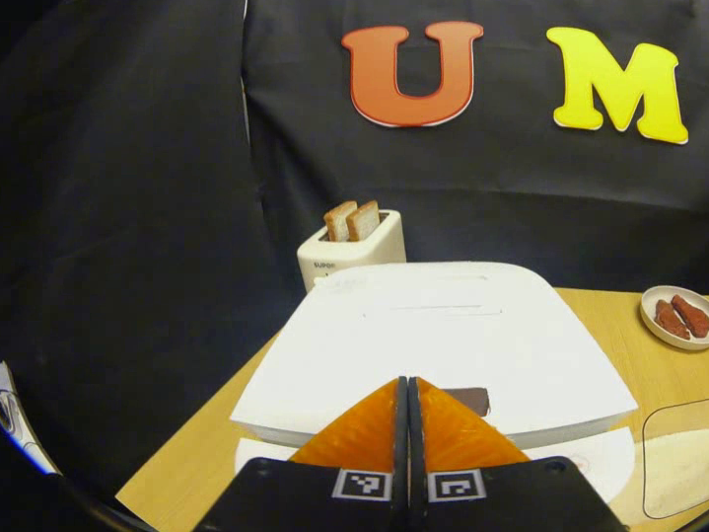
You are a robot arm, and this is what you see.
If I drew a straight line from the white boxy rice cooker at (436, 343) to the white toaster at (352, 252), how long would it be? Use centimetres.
Approx. 25.7 centimetres
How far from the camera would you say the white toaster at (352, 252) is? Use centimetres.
Approx. 43.6 centimetres
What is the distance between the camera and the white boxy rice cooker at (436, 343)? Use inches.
Approx. 7.8 inches
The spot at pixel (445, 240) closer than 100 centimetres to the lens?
Yes
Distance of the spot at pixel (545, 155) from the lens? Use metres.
Approx. 0.530 metres
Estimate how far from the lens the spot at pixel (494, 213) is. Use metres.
Approx. 0.628 metres
